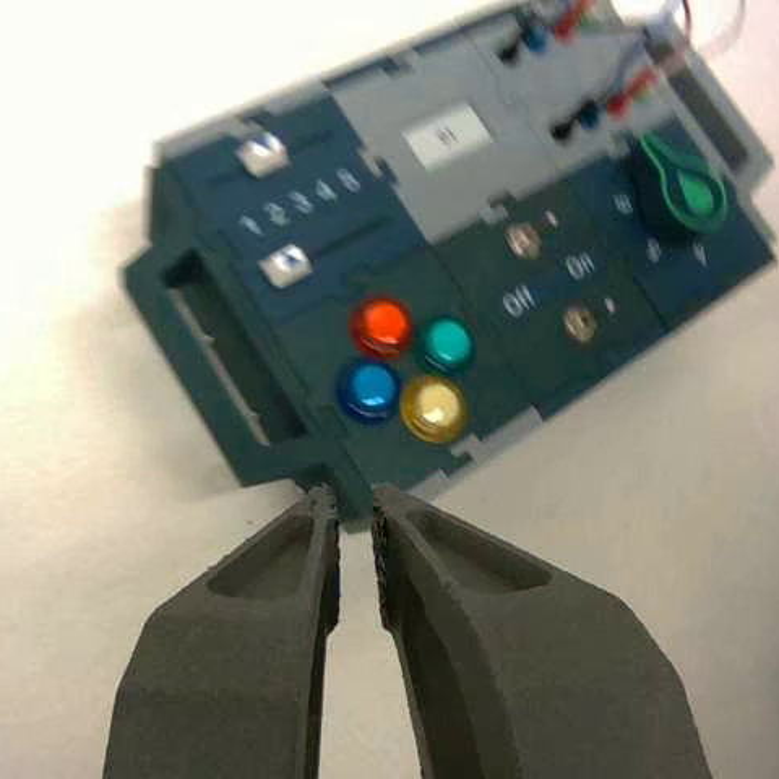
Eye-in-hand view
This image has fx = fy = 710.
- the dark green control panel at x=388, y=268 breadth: 0.214 m.
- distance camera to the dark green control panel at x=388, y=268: 0.358 m.
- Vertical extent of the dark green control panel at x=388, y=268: 0.106 m.
